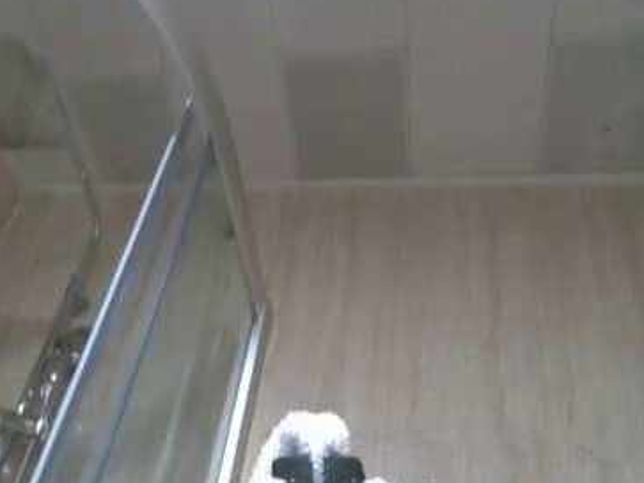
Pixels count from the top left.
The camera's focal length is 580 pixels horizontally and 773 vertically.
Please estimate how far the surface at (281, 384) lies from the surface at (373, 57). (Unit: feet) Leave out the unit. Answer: 2
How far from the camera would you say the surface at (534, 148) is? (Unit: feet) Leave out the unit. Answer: 5
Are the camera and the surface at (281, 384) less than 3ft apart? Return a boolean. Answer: False
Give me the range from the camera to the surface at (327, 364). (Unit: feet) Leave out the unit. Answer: 4
